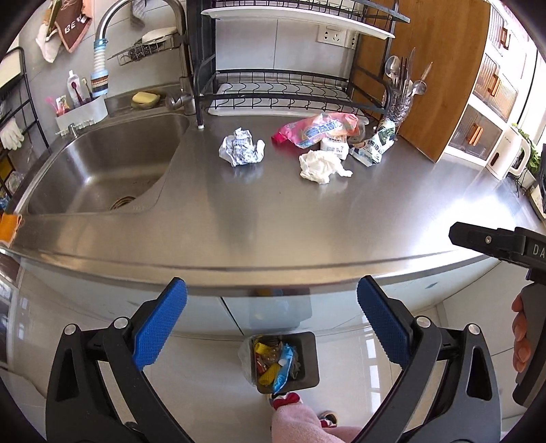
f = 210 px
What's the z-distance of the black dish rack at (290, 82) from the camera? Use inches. ~20.3 in.
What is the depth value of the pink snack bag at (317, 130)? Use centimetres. ~33.7 cm.
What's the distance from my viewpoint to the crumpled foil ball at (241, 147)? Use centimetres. ~29.0 cm.
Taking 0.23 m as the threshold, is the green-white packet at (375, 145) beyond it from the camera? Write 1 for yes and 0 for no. 1
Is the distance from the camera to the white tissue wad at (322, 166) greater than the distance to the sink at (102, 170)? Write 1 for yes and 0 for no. 0
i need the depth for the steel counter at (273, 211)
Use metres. ~0.265 m.
